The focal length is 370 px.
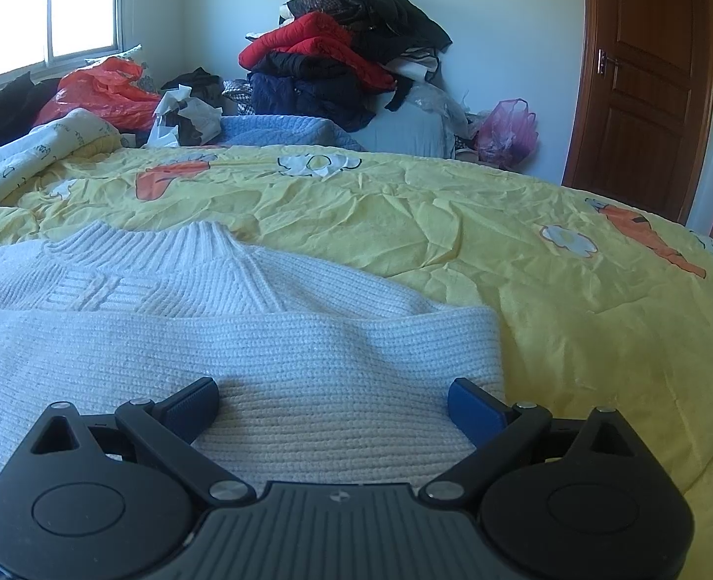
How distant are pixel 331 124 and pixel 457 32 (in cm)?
155.4

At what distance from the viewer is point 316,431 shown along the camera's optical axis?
0.400ft

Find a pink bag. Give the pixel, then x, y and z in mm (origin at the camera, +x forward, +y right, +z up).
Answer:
(508, 130), at (1525, 726, 756)

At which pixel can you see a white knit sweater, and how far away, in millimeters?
[224, 312], 183 millimeters

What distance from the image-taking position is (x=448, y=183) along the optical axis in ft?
1.240

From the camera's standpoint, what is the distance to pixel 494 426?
3.79 inches

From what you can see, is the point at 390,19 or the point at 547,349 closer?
the point at 547,349

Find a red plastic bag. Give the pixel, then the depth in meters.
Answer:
[100, 90], 0.628 meters

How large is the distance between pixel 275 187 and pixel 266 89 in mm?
1217

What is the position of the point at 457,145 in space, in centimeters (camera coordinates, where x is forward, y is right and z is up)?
(159.0, 48.0, 67.6)

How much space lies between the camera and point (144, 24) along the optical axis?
1.708 m

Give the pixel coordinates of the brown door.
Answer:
(648, 90)

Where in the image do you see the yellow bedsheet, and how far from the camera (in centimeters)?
[441,224], 29.3 centimeters

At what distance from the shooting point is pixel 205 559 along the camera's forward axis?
1.47 inches

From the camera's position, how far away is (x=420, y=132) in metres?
1.456

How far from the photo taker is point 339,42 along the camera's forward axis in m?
1.251

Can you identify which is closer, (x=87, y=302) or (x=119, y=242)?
(x=87, y=302)

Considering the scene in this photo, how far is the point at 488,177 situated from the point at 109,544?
462 millimetres

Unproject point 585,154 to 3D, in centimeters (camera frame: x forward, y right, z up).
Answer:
(163.6, 126.5, 74.1)

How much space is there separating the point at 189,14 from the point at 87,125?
93.42 inches

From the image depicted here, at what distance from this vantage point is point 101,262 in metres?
0.222

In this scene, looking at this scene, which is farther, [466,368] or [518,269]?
[518,269]
